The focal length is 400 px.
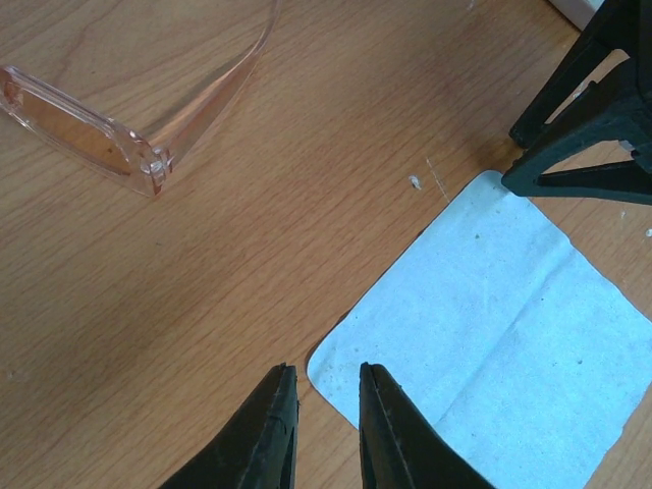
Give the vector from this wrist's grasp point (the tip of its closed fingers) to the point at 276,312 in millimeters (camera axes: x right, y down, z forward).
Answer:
(-21, -6, 79)

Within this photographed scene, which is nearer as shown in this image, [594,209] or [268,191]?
[268,191]

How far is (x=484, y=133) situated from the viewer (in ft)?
0.687

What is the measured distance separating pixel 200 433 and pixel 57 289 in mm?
82

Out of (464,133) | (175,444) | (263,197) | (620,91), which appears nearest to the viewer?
(620,91)

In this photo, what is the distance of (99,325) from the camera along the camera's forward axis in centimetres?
16.1

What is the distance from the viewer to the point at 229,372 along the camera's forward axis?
166 mm

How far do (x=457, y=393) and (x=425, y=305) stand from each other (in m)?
0.042

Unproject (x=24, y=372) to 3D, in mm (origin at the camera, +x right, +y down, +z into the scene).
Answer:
(-116, 49, 153)

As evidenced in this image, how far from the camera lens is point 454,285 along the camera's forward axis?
19.0 centimetres

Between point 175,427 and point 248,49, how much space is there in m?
0.175

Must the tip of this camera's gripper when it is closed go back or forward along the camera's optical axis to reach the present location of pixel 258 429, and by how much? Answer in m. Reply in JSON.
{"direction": "back", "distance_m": 0.031}

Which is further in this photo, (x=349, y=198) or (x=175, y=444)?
(x=349, y=198)

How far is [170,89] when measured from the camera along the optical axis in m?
0.185

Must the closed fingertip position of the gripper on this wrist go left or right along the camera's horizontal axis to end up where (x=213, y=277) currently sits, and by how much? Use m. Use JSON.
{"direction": "left", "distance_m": 0.049}

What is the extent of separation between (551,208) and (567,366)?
3.14 inches

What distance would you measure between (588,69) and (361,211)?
11.3cm

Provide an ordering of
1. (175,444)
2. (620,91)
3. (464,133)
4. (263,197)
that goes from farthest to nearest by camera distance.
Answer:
(464,133)
(263,197)
(175,444)
(620,91)

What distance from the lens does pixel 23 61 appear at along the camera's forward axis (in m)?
0.176

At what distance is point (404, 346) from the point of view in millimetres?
180

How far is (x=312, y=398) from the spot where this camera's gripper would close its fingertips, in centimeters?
8.1

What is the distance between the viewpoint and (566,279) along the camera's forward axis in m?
0.201

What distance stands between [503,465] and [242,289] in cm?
14.1

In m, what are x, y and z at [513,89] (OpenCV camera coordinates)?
(0.106, -0.086, 0.218)

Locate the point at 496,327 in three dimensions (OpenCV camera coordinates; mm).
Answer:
(83, 39, 190)

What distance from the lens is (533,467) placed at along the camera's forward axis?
7.07 inches

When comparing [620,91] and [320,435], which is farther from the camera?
[320,435]
